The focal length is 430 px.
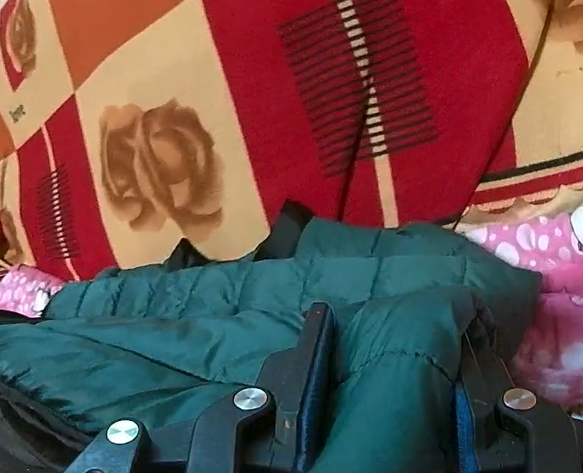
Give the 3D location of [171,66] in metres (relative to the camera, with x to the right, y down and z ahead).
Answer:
(-0.128, -0.168, 0.400)

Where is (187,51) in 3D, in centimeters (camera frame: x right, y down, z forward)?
(-10.9, -17.7, 38.6)

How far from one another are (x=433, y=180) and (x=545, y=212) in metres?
0.091

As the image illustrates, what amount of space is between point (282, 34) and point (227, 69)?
2.60 inches

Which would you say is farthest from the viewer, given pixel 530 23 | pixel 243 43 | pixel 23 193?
pixel 23 193

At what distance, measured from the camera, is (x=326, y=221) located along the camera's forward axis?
346 millimetres

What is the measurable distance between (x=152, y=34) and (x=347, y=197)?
26.9 centimetres

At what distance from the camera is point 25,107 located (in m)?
0.580

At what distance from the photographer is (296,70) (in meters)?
0.342

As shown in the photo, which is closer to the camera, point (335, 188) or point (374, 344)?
point (374, 344)

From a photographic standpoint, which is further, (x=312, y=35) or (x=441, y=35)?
(x=312, y=35)

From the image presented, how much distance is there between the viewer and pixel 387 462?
0.251ft

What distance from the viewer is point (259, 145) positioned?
0.380 metres

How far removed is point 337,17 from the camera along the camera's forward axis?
312 millimetres

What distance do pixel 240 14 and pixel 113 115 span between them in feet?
0.689

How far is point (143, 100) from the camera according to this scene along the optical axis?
0.432 m

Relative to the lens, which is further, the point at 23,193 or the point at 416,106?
the point at 23,193

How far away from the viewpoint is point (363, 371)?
0.323ft

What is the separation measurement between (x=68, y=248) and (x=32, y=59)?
290 mm

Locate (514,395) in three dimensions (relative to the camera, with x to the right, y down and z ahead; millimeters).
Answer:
(44, 34, 75)

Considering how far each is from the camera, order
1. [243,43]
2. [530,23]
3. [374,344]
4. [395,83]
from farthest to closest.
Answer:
[243,43] > [395,83] > [530,23] > [374,344]

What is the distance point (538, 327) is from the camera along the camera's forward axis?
23.9 centimetres

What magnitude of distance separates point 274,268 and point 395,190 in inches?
4.58
